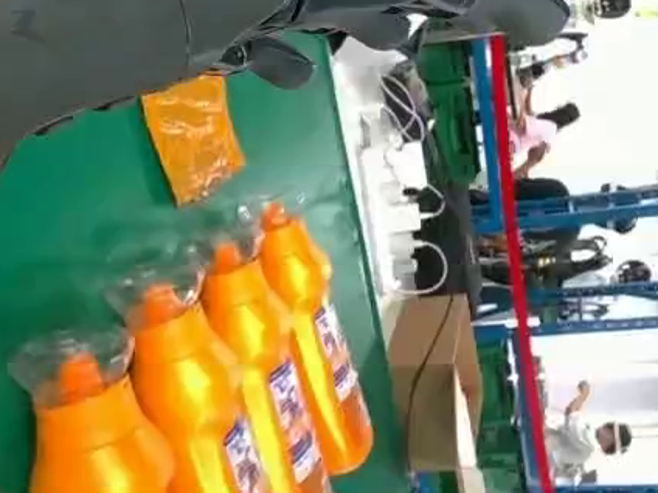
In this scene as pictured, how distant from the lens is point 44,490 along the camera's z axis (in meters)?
0.348

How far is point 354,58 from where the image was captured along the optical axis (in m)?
1.008

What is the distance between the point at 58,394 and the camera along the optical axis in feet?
1.133

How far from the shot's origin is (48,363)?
351 mm

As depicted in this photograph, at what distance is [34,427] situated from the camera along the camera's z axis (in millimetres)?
370

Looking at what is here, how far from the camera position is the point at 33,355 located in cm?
35.7
